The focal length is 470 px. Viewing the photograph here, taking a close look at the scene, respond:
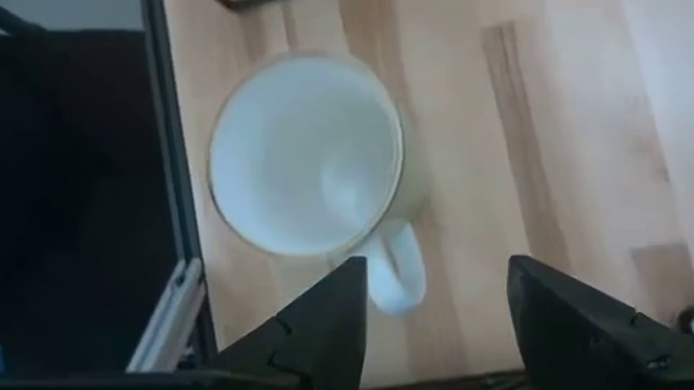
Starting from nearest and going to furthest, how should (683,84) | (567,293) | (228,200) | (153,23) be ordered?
(567,293)
(228,200)
(683,84)
(153,23)

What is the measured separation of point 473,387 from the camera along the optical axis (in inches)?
10.85

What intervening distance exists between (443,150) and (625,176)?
112 millimetres

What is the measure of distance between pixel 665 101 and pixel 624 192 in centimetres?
5.9

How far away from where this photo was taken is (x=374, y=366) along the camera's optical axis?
31.4 centimetres

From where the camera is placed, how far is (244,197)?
23.0 centimetres

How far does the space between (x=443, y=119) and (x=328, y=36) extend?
10.5 cm

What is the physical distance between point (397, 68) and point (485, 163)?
89mm

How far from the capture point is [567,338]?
74 mm

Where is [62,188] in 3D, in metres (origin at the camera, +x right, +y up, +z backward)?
(-0.262, 0.006, -0.460)

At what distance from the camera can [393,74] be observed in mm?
319

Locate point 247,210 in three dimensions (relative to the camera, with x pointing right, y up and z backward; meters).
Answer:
(-0.047, -0.007, -0.228)

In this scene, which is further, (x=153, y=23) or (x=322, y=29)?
(x=153, y=23)

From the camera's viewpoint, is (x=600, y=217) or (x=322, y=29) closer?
(x=600, y=217)

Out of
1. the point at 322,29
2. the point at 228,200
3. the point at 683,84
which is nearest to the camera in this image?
the point at 228,200

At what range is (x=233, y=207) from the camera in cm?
22.3

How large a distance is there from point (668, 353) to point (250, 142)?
7.96 inches

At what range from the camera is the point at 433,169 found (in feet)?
1.003

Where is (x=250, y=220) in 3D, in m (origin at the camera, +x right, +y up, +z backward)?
(-0.045, -0.012, -0.225)

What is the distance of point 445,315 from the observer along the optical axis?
11.74 inches

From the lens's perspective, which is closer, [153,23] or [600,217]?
[600,217]

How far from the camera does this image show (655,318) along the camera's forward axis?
255mm

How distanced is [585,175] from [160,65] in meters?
0.328
